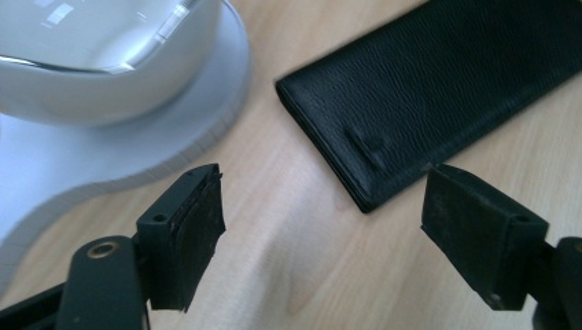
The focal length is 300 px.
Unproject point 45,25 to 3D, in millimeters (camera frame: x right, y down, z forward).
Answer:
(-141, -80, 171)

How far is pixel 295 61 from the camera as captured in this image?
0.200 metres

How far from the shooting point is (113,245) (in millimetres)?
68

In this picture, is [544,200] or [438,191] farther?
[544,200]

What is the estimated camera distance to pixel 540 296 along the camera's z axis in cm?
6.5

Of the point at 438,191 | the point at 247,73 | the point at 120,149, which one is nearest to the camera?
the point at 438,191

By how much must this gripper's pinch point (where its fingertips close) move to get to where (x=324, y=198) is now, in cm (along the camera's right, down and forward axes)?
(0.8, 1.2, 4.8)

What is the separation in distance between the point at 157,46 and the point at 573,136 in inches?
8.60

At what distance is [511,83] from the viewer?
0.167m

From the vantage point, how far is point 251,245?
0.153 metres

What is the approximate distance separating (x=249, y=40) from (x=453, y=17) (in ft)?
0.442

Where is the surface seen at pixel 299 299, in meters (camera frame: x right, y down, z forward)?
(0.005, 0.064, 0.141)

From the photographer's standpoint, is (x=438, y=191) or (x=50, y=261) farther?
(x=50, y=261)

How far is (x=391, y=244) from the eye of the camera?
14.8cm

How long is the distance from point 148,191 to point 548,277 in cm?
17.3

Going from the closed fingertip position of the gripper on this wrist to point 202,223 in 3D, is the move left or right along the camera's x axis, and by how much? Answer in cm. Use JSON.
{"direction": "left", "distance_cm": 3.6}

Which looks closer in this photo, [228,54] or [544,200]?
[544,200]

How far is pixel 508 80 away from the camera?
167 millimetres

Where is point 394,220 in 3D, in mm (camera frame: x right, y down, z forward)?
(54, 29, 153)

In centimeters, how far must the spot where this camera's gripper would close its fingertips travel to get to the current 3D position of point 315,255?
5.3

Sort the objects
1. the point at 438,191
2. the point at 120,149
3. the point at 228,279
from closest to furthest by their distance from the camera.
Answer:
the point at 438,191 < the point at 228,279 < the point at 120,149

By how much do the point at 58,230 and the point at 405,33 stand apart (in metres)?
0.233

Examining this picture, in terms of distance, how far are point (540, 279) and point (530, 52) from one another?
16.5cm

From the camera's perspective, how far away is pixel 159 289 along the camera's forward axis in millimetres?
71

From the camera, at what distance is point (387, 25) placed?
185mm

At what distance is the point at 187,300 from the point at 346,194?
0.105m

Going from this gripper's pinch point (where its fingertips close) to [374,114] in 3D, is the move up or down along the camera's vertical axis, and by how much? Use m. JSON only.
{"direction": "up", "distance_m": 0.034}
